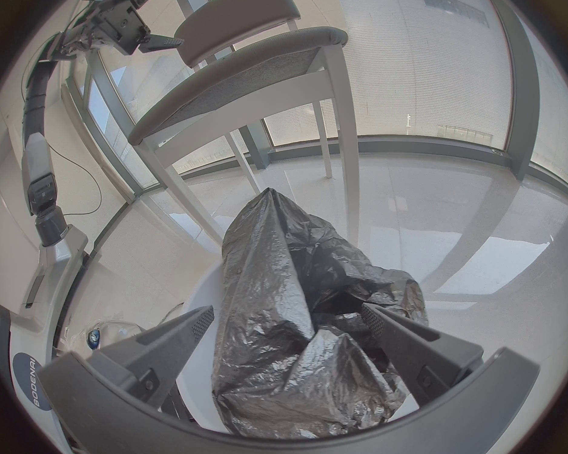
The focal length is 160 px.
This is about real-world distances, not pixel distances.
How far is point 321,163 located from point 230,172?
66.3 centimetres

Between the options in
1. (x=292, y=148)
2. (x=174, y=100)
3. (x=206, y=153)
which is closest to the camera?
(x=174, y=100)

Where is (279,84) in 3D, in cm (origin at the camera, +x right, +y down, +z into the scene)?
(-0.7, -18.6, 16.1)

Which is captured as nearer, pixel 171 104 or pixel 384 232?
pixel 171 104

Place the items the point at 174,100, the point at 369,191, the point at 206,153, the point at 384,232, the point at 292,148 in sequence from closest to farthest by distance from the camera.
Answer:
the point at 174,100 → the point at 384,232 → the point at 369,191 → the point at 292,148 → the point at 206,153

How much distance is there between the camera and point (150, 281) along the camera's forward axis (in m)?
0.595

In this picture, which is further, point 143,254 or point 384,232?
point 143,254

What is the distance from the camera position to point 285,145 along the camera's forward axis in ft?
2.952

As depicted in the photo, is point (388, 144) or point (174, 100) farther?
point (388, 144)

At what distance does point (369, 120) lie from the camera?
2.067ft

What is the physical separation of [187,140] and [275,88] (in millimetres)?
158

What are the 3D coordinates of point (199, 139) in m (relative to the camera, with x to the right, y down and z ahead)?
(-0.135, -0.139, 0.210)

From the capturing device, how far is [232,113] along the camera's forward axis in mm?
186

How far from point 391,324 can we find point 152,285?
86.4 centimetres

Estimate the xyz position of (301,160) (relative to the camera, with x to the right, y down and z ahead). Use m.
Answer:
(0.096, -0.370, 0.832)

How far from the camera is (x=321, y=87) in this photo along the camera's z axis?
0.523 ft

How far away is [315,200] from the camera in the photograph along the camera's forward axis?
0.581 meters

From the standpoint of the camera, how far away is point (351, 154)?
22.6cm

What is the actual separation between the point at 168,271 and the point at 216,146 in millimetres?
964

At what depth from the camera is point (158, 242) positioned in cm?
80.0

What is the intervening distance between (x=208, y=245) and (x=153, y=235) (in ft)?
2.180

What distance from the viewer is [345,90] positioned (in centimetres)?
15.7

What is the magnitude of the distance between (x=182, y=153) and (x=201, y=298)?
0.234 m
